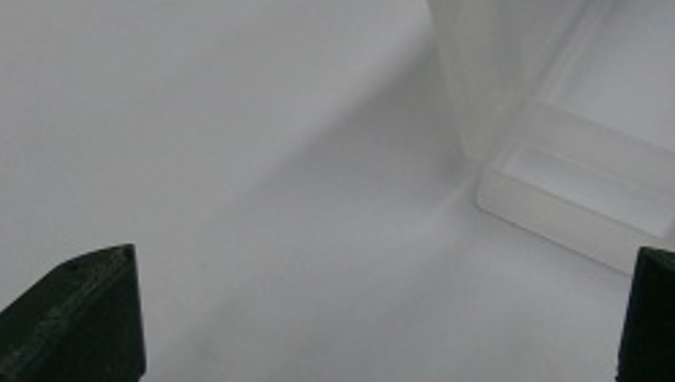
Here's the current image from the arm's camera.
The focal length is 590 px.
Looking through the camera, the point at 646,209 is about 0.212 m away.
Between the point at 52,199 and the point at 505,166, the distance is 0.167 m.
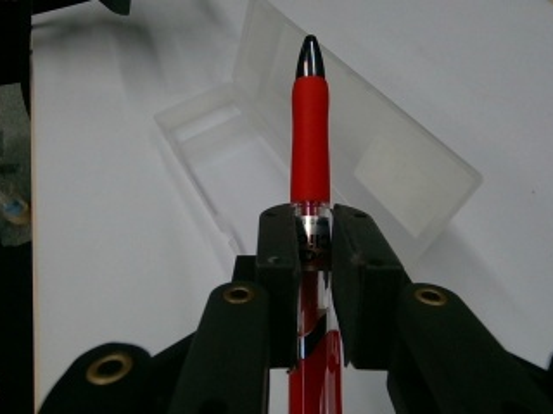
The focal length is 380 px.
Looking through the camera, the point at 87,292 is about 0.241 m away.
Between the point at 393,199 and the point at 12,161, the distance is 1.427 m.
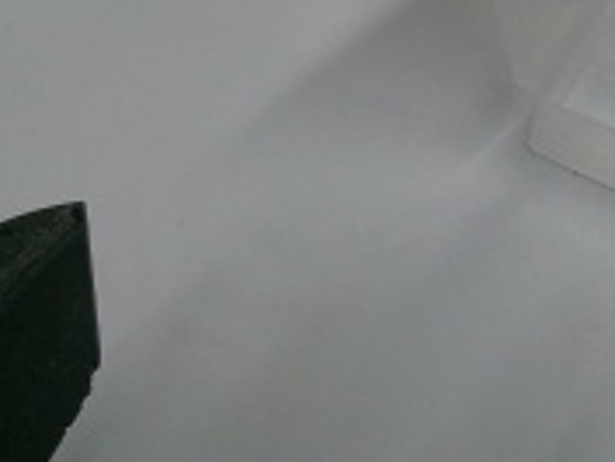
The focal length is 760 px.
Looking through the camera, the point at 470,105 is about 0.219 m away.
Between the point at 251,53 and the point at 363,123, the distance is 0.045 m.
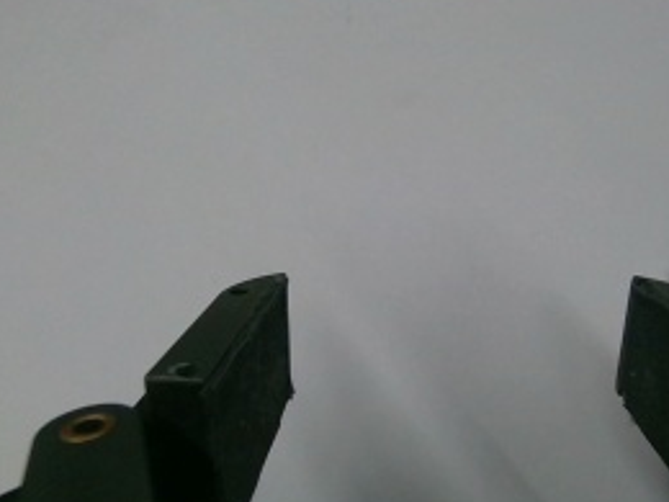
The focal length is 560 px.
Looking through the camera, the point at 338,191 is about 0.183 m away.
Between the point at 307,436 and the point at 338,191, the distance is 0.081 m.
